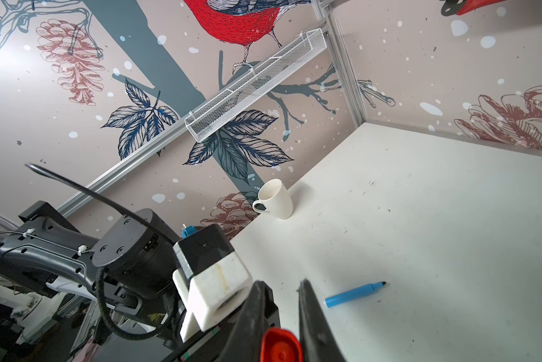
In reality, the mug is 10.7 cm wide.
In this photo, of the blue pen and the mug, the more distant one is the mug.
